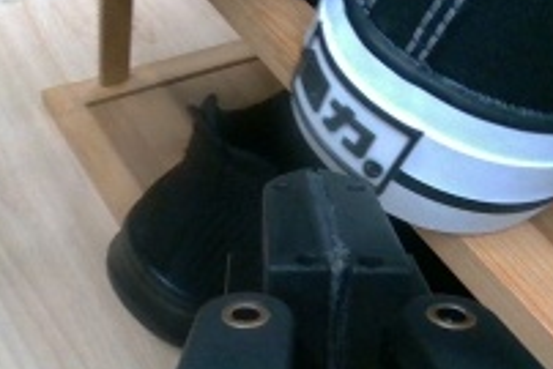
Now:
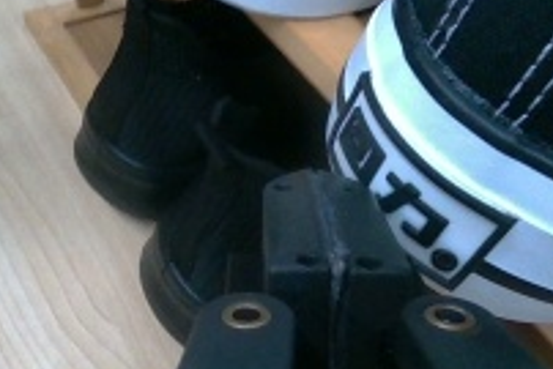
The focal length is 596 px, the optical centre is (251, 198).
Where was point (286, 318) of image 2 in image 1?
on the gripper
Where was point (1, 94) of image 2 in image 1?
[17, 186]
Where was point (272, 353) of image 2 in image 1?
on the gripper
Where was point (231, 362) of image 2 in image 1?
on the gripper
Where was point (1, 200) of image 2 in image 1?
[20, 319]
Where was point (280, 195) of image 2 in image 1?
on the gripper
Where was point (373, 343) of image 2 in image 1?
on the gripper
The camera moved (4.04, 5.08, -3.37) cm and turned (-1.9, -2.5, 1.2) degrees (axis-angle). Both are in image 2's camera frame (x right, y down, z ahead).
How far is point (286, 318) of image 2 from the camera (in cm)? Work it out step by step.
In image 1: it moves with the camera, so can't triangulate
Depth by eye: about 7.5 cm
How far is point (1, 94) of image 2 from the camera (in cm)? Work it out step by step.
In image 1: (17, 186)
Lens distortion: small
With the camera's turn undone = (17, 186) rotated by (1.9, 2.5, -1.2) degrees = (46, 171)
Parallax in y = 171 - 94 = 77 px
Pixels from centre = 171 - 198 = -27 px
Depth = (focal length * move down - pixels from centre * move ahead) / parallax = (596 * 5.08 - (-27) * (-3.37)) / 77 = (3027.68 - 90.99) / 77 = 2936.69 / 77 = 38.1 cm
